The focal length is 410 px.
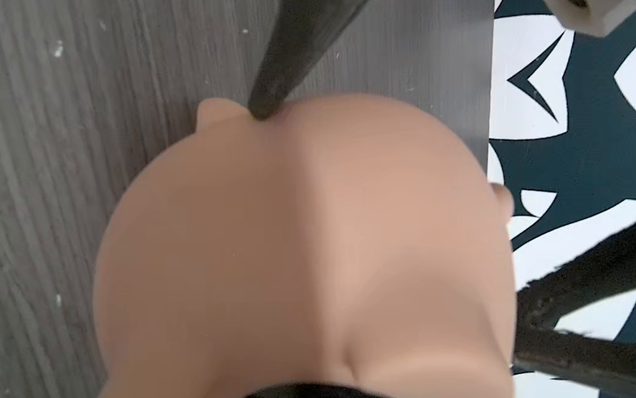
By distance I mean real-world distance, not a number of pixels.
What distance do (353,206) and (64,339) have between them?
10.4 centimetres

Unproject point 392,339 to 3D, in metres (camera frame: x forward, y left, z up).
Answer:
(0.072, -0.013, -0.023)

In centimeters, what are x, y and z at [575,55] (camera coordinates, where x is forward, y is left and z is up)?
(40.0, -26.8, 13.8)

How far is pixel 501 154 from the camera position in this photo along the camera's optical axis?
470 millimetres

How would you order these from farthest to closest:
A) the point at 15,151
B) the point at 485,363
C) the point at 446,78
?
the point at 446,78
the point at 15,151
the point at 485,363

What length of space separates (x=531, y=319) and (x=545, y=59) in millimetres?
387

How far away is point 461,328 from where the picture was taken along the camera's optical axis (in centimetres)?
7.3

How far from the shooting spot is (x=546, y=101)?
427 mm

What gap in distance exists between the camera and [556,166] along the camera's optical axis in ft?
1.436

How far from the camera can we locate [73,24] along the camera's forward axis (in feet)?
0.395

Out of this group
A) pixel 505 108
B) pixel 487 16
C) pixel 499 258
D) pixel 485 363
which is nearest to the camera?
pixel 485 363

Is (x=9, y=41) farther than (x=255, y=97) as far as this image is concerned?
Yes

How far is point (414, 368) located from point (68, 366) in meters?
0.113

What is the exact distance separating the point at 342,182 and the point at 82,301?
0.098 metres

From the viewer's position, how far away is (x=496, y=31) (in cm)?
43.8

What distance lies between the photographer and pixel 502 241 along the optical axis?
93 millimetres

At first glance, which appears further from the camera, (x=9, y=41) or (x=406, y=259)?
(x=9, y=41)

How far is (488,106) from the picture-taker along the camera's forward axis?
1.313 feet

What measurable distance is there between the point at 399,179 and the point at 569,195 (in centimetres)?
44.0

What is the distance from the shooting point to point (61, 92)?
0.120m

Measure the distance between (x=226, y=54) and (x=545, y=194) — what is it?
0.421 meters

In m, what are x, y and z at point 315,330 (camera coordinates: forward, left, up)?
(0.074, 0.000, -0.022)
